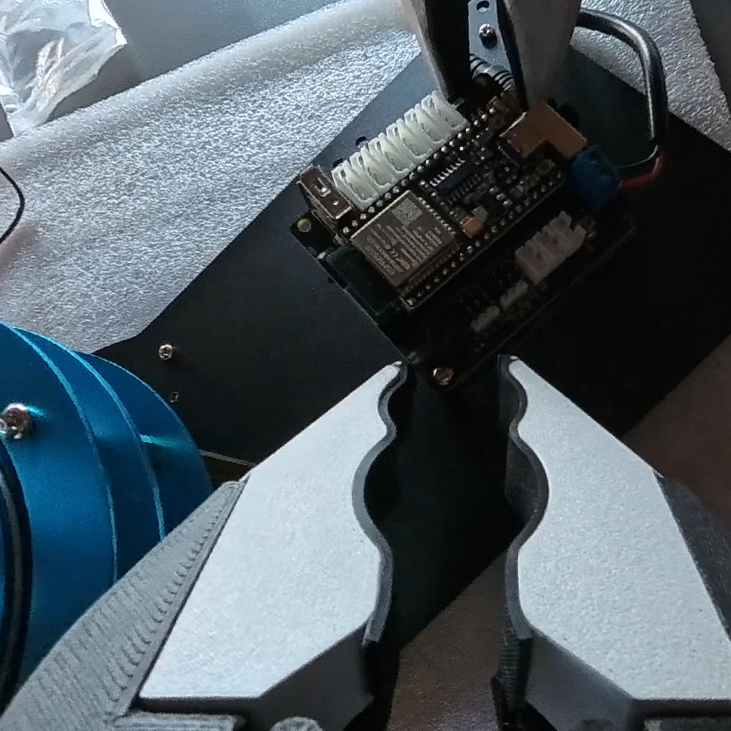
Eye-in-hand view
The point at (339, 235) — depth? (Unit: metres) 0.148 metres
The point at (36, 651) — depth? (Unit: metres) 0.097 metres
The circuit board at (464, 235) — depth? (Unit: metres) 0.134 metres
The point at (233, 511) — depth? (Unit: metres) 0.092 metres
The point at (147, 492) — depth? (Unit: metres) 0.112 metres
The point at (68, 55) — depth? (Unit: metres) 0.270 metres
